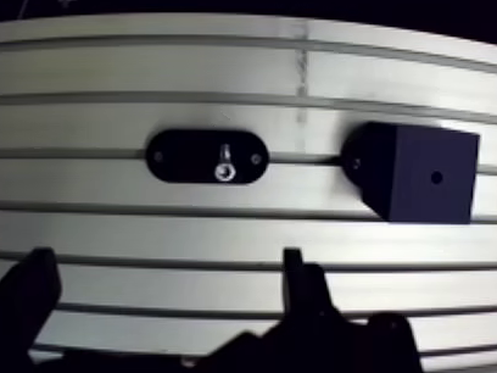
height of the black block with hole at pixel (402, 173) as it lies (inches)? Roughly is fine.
3

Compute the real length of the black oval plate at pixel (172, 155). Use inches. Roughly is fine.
4

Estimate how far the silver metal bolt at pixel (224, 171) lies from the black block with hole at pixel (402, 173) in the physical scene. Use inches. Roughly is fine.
6

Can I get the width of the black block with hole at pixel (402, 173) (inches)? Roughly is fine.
3

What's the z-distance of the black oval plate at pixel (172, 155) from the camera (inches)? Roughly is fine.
15

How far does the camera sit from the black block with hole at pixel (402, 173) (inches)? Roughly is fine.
13

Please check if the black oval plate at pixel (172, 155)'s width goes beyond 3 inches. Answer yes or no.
no

